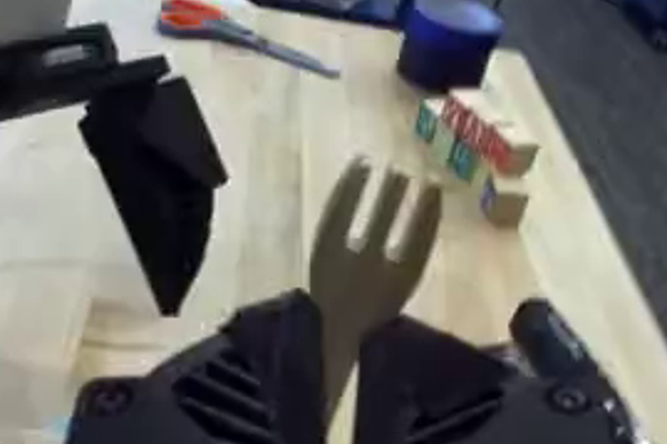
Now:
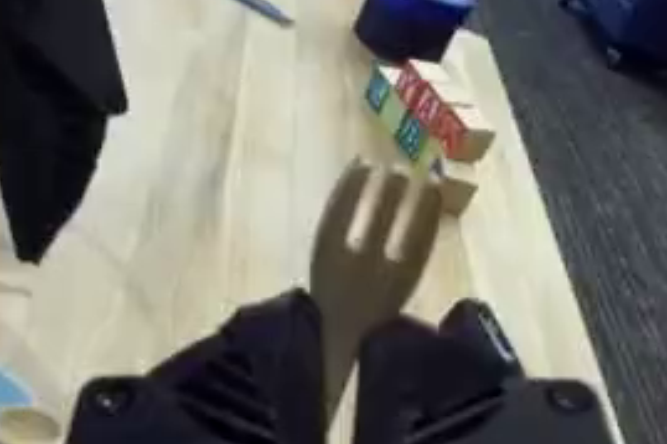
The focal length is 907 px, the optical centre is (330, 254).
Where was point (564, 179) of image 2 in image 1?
[629, 169]
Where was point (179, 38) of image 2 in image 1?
[243, 106]
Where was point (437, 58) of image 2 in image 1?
[477, 83]
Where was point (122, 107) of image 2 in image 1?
[223, 180]
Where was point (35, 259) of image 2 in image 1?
[176, 316]
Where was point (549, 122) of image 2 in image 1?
[606, 116]
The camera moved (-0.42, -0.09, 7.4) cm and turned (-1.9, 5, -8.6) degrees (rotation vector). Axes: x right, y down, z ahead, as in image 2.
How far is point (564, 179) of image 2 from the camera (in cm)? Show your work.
Match in image 1: (629, 169)
Lens distortion: small
Without the rotation = (629, 169) rotated by (1.9, -5, 8.6) degrees = (556, 180)
Parallax in x = 556 - 564 = -8 px, too small to triangulate
Estimated depth ≈ 282.9 cm
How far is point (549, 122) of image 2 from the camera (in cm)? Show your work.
Match in image 1: (606, 116)
Lens distortion: small
Without the rotation = (606, 116) rotated by (1.9, -5, 8.6) degrees = (542, 125)
Parallax in x = 542 - 549 = -7 px, too small to triangulate
Estimated depth ≈ 312.5 cm
